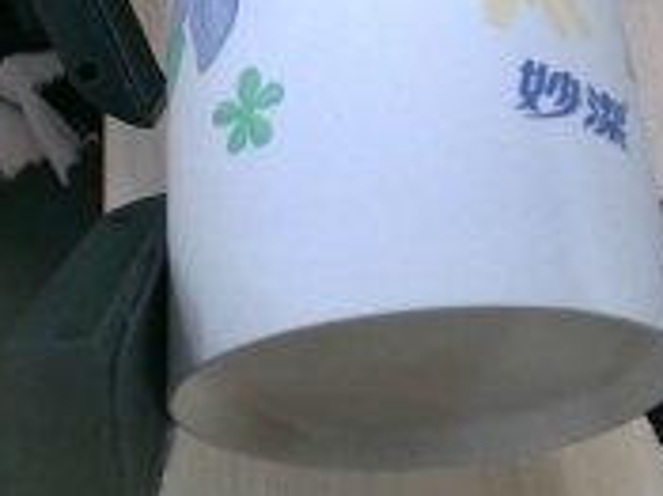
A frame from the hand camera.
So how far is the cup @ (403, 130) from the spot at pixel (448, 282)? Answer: That's roughly 0.5 inches.
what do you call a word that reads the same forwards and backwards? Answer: it's called a palindrome, like 'level'.
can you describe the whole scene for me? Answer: a white cup with a printed floral design and some blue chinese characters fills most of the view, with its base facing the camera. dark gripper parts show on the left, and there's a pale wood-look surface behind and below. the far left is dark, with something pale and crumpled-looking in it.
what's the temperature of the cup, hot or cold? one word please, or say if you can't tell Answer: unknown
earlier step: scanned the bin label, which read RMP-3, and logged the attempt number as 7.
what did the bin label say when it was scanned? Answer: it said RMP-3
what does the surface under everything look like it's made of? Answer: light-coloured wood
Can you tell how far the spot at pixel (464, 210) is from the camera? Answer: Around 2.4 inches.
